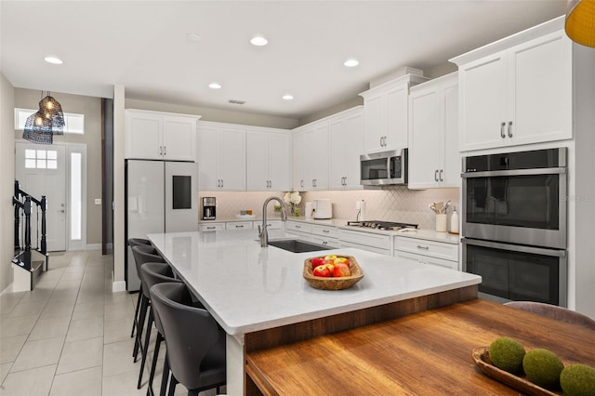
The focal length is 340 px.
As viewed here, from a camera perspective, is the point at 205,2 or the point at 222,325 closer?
the point at 222,325

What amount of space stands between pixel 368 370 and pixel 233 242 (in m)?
2.22

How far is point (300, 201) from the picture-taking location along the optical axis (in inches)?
249

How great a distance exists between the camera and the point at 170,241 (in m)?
3.12

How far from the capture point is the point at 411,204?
4301 millimetres

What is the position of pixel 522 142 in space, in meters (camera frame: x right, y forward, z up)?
(1.68, 2.55, 0.41)

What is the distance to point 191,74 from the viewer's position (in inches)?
165

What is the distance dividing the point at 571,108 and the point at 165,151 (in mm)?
4624

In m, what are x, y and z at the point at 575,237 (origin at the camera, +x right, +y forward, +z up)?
(1.83, 2.26, -0.26)

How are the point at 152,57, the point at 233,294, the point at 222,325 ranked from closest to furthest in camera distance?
the point at 222,325 → the point at 233,294 → the point at 152,57

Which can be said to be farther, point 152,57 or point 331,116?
point 331,116

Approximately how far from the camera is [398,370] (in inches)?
39.4

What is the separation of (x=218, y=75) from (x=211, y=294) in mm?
3396

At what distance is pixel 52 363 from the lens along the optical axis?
265 centimetres

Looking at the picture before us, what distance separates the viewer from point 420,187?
12.3 ft

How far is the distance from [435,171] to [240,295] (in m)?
2.77

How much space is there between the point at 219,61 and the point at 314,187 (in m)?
2.55

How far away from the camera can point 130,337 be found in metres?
3.12

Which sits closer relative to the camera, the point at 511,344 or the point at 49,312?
the point at 511,344

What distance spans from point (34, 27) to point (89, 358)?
285cm

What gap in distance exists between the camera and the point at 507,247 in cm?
263

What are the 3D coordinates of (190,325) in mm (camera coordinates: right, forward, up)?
(-418, 1334, -497)

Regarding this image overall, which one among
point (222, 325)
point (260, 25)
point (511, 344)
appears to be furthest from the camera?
point (260, 25)
